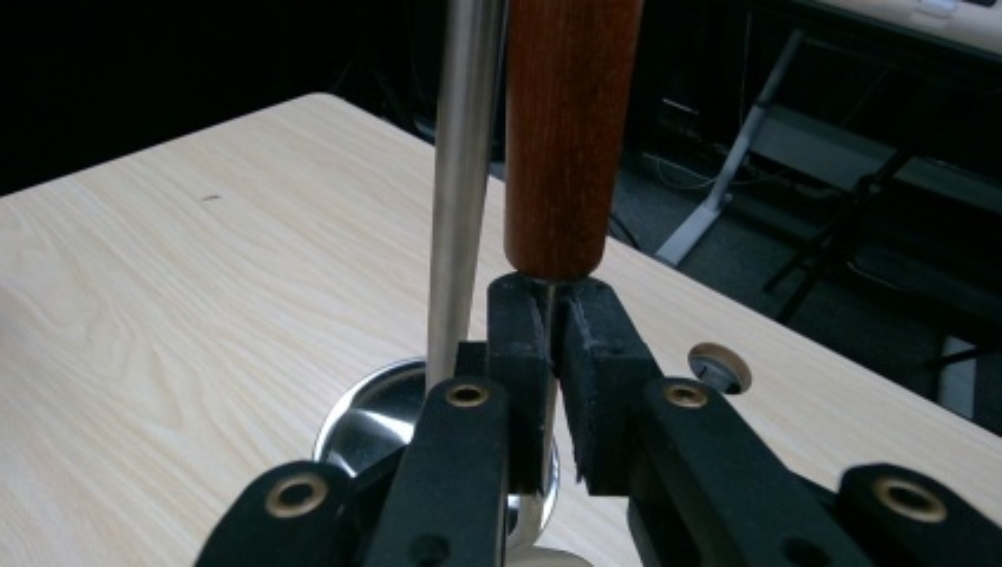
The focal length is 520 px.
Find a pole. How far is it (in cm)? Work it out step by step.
Location: (464, 178)
Endpoints: (432, 193), (484, 197)
Apparent size = sqrt((484 - 432)^2 + (197 - 193)^2) = 52 px
True size: about 1.8 cm
Distance from the camera = focal length * true size / apparent size = 520 * 1.8 / 52 = 18.0 cm
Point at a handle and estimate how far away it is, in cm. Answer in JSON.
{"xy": [568, 131], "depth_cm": 8.1}
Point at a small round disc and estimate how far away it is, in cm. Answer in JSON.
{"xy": [374, 419], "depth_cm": 32.4}
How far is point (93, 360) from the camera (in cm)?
33.3
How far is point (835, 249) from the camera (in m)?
0.956
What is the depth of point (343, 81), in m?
1.477
